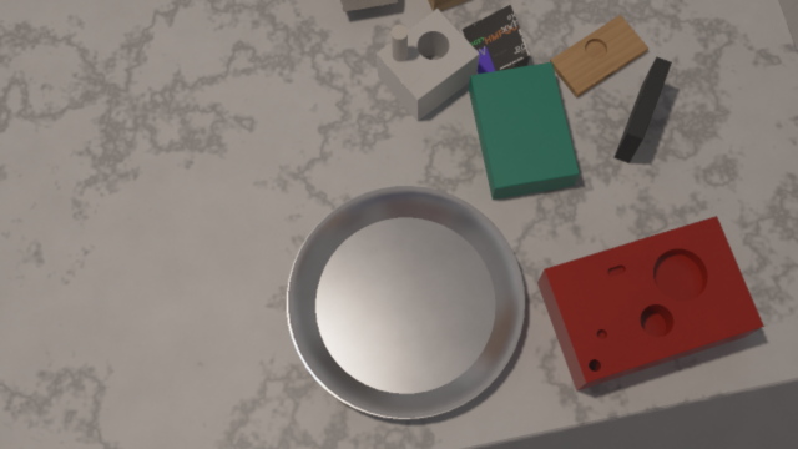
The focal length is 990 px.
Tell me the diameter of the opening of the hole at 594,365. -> Approximately 1.1 cm.
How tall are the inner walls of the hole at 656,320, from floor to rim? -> Approximately 2.9 cm.
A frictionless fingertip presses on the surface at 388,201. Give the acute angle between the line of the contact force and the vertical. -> Approximately 38°.
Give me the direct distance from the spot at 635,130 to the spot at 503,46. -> Approximately 17.3 cm.
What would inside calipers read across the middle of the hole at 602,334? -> Approximately 0.9 cm.
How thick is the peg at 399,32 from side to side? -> Approximately 1.6 cm.
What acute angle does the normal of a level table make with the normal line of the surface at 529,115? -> Approximately 0°.
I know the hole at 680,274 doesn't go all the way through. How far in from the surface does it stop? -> Approximately 1.8 cm.
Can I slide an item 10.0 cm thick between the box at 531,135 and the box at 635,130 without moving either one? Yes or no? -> No.
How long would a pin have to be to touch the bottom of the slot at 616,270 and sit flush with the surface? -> Approximately 0.8 cm.
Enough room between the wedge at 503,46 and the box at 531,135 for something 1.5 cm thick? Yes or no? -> No.
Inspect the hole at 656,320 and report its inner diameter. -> Approximately 3.1 cm.
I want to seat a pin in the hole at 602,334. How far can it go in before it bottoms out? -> Approximately 1.0 cm.
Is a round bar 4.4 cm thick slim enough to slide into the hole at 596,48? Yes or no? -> No.
